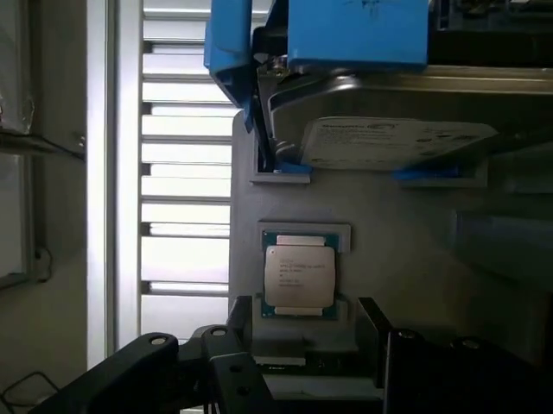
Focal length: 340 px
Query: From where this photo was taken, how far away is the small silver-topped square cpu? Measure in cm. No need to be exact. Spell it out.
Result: Twenty-one centimetres
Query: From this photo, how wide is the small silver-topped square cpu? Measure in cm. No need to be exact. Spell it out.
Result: Four centimetres
